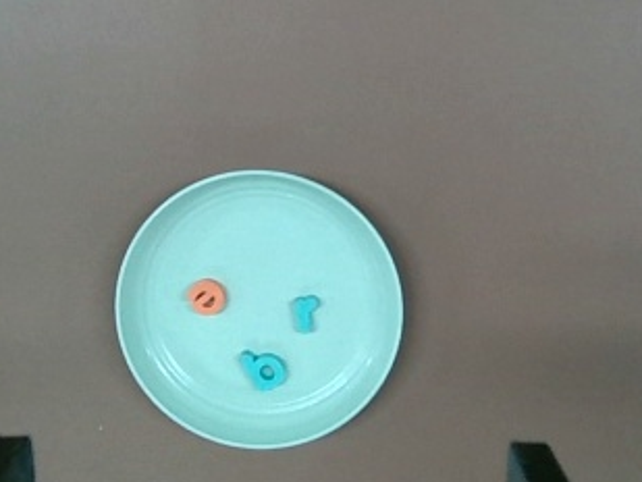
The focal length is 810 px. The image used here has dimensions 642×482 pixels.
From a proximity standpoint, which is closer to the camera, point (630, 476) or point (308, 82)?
point (308, 82)

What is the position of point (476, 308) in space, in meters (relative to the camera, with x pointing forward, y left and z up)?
(0.574, -0.110, -0.047)

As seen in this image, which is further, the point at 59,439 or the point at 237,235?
the point at 59,439

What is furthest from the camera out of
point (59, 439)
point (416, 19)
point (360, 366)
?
point (59, 439)

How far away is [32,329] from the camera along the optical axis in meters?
0.598

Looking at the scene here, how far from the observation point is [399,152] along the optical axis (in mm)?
555

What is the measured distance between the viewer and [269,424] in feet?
1.929

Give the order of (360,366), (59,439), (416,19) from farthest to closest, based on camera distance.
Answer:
(59,439) > (360,366) > (416,19)

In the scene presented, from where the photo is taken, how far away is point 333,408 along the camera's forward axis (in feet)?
1.904

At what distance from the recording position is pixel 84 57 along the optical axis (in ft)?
1.816

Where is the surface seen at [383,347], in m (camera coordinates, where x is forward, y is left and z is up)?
(0.565, -0.043, -0.073)

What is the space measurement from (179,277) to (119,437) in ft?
0.440

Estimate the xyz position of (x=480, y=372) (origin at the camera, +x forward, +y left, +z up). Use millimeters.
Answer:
(584, -114, -93)

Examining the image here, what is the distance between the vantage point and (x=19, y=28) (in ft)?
1.811

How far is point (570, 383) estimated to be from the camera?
582 mm

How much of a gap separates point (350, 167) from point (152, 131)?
14.1 cm

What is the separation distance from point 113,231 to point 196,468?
0.612 ft

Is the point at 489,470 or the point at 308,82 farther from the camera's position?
the point at 489,470

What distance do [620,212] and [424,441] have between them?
21.5 cm

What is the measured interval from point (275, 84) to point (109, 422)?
0.915ft

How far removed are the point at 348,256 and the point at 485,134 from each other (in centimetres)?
12.7

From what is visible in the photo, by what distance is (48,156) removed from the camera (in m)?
0.570

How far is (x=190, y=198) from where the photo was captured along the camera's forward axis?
0.551 m
